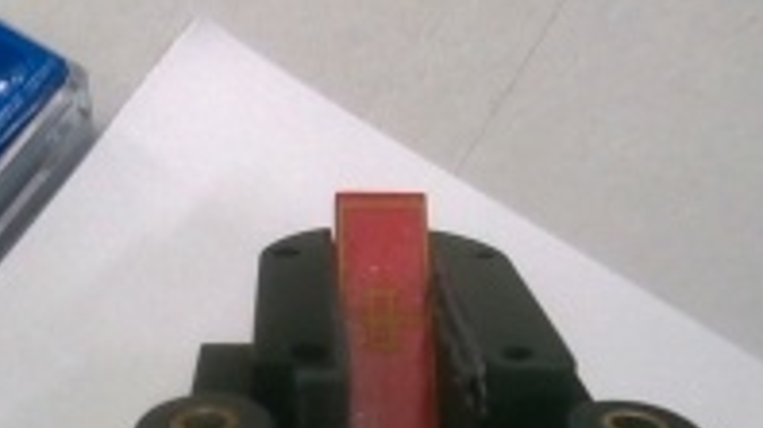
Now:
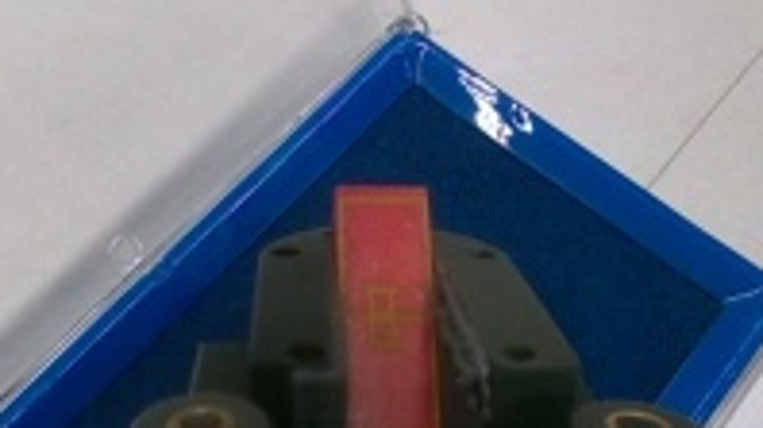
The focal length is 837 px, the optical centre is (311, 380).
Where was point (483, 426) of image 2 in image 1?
on the gripper
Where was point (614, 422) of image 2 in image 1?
on the gripper
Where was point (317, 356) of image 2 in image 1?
on the gripper
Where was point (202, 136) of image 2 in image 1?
out of view
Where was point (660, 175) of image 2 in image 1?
out of view
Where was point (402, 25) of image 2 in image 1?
out of view
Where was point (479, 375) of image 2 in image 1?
on the gripper
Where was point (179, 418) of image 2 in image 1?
on the gripper
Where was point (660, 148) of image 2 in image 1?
out of view
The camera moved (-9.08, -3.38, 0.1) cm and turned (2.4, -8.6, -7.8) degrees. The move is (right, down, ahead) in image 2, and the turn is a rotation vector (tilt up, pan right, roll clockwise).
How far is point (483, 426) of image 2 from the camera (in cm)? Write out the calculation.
In image 1: it moves with the camera, so can't triangulate
Estimated depth ≈ 8.4 cm
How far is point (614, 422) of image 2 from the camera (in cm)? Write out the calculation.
In image 1: it moves with the camera, so can't triangulate
Estimated depth ≈ 8.0 cm
